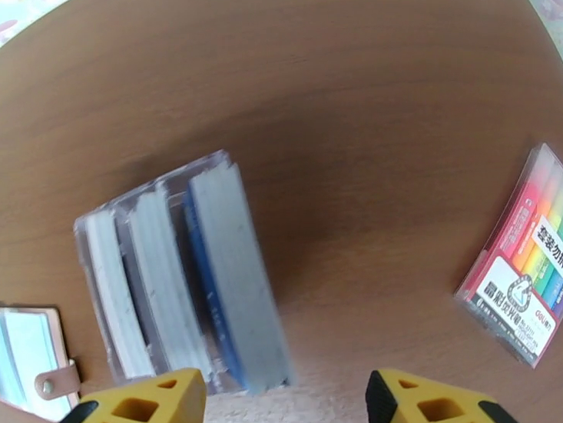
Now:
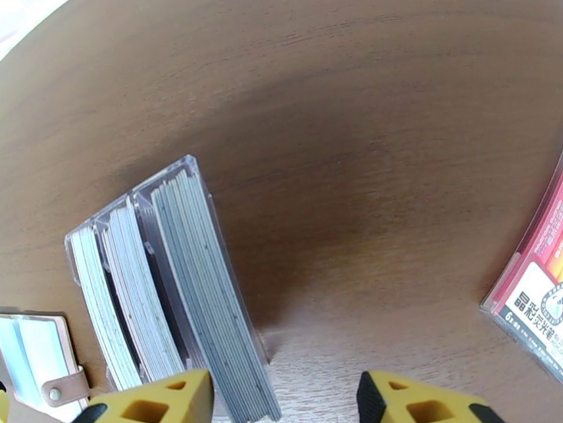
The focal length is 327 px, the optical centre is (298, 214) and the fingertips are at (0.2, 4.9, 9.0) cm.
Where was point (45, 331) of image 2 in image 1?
[34, 325]
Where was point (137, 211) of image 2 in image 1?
[165, 197]
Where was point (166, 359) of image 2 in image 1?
[186, 333]
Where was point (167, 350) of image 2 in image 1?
[188, 325]
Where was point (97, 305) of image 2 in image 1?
[109, 286]
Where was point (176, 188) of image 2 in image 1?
[216, 175]
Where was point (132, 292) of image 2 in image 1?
[156, 271]
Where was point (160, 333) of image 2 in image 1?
[181, 309]
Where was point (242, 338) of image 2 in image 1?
[267, 309]
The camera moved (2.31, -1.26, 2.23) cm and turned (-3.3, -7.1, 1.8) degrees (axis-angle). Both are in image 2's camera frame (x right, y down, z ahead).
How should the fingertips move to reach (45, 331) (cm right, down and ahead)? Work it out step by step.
In image 1: (34, 325)
Lens distortion: too large to triangulate
Depth: about 19.1 cm
Right of the camera: about -21.3 cm
Down from the camera: about 9.8 cm
Offset = (right, down, depth) - fingertips = (-21.3, 9.8, 19.1) - (0.2, 4.9, 9.0) = (-21.5, 4.9, 10.1) cm
Would the fingertips close on that exact spot? no
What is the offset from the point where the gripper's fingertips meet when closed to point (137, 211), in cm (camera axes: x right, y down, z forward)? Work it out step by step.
In image 1: (165, 197)
Lens distortion: too large to triangulate
Depth: about 11.8 cm
Right of the camera: about -6.4 cm
Down from the camera: about -0.1 cm
Offset = (right, down, depth) - fingertips = (-6.4, -0.1, 11.8) - (0.2, 4.9, 9.0) = (-6.6, -5.0, 2.8) cm
Would the fingertips close on that exact spot? no
